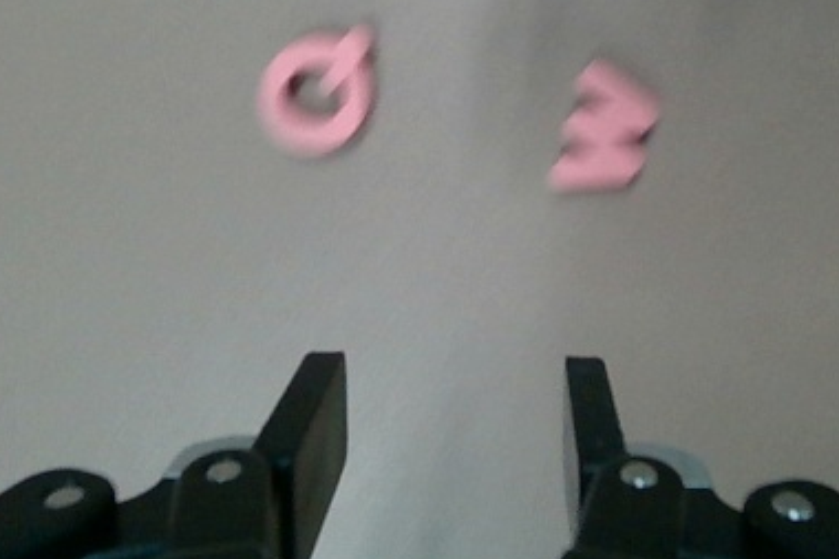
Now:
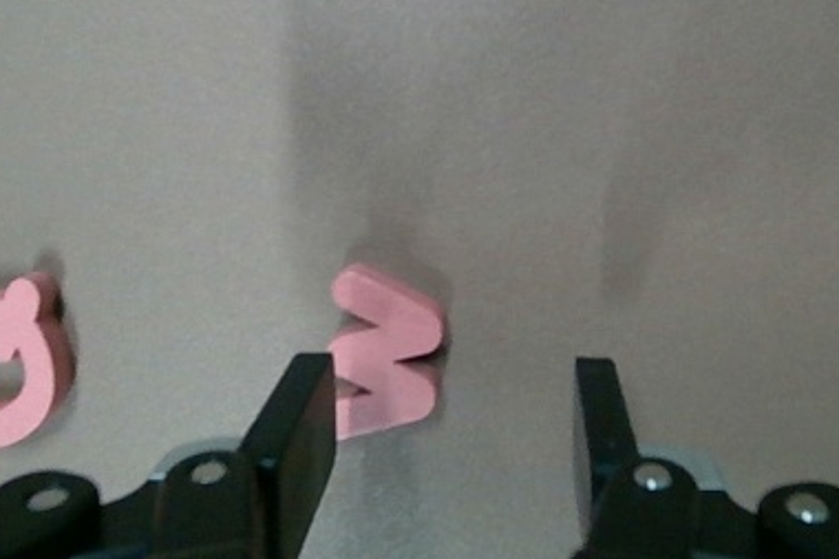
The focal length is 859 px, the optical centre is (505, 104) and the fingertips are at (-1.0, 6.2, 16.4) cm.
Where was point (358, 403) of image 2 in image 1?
[586, 162]
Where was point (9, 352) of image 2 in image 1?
[337, 83]
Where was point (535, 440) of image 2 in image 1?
[707, 218]
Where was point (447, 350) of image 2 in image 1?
[654, 136]
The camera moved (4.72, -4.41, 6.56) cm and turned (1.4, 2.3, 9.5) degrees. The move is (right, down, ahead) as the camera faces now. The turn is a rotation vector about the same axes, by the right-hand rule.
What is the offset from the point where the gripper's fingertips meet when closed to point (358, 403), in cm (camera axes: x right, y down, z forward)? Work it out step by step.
Same point in image 1: (586, 162)
Lens distortion: small
Without the rotation = (586, 162) rotated by (-1.4, -2.3, -9.5) degrees = (562, 172)
Disparity in y = 172 − 403 = -231 px
Pixels from centre = 172 − 104 = 68 px
Depth = (focal length × move down − pixels from centre × move ahead) / disparity = (859 × (-4.41) − 68 × 6.56) / (-231) = (-3788.19 − 446.08) / (-231) = -4234.27 / (-231) = 18.3 cm
Right of the camera = (x − centre x) × depth / focal length = (358 − 505) × 18.3 / 859 = -3.1 cm
Down from the camera = (y − centre y) × depth / focal length = (403 − 104) × 18.3 / 859 = 6.4 cm
From the fingertips = (right, down, depth) − fingertips = (-3.1, 6.4, 18.3) − (-1.0, 6.2, 16.4) = (-2.1, 0.2, 1.9) cm
If I closed now, would that point be between the fingertips? no
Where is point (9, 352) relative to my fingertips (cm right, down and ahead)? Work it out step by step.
Same point in image 1: (337, 83)
Lens distortion: small
Without the rotation = (337, 83) rotated by (-1.4, -2.3, -9.5) degrees = (302, 135)
Disparity in x = 302 − 9 = 293 px
Pixels from centre = 302 − 505 = -203 px
Depth = (focal length × move right − pixels from centre × move ahead) / disparity = (859 × 4.72 − (-203) × 6.56) / 293 = (4054.48 − (-1331.68)) / 293 = 5386.16 / 293 = 18.4 cm
Right of the camera = (x − centre x) × depth / focal length = (9 − 505) × 18.4 / 859 = -10.6 cm
Down from the camera = (y − centre y) × depth / focal length = (352 − 104) × 18.4 / 859 = 5.3 cm
From the fingertips = (right, down, depth) − fingertips = (-10.6, 5.3, 18.4) − (-1.0, 6.2, 16.4) = (-9.6, -0.9, 2.0) cm
If I closed now, would that point be between the fingertips? no
